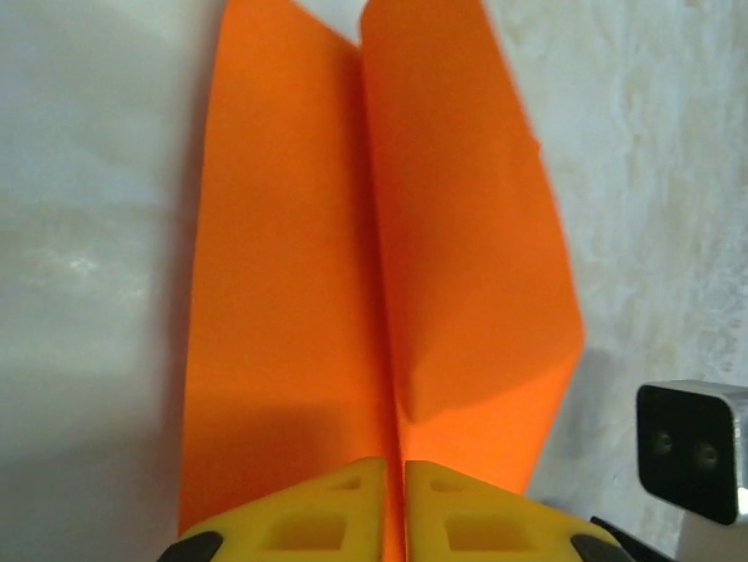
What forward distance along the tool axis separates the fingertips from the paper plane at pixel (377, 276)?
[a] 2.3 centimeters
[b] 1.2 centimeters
a
